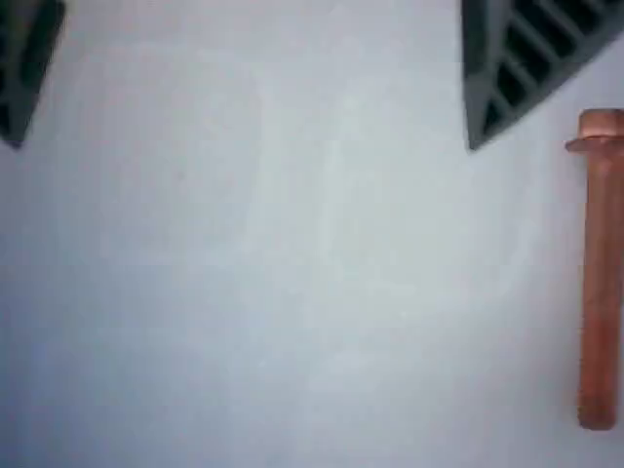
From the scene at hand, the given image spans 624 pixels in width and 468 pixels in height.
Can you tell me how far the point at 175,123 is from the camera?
8.77 inches

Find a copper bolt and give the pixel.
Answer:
(597, 274)

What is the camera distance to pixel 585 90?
225mm

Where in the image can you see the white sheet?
(293,293)
